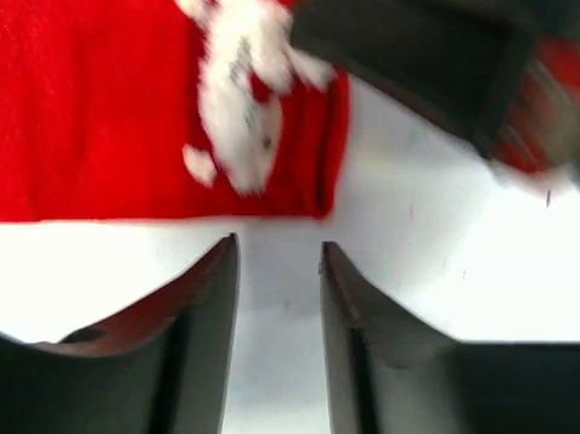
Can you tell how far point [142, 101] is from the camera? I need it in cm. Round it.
14 centimeters

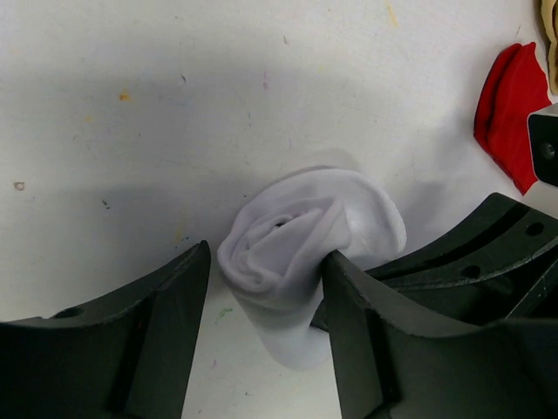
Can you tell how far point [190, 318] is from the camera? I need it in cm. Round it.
12 centimeters

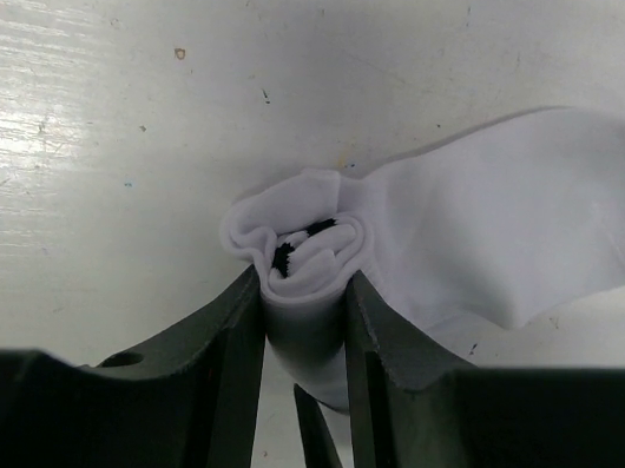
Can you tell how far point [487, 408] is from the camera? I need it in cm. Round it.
3 centimeters

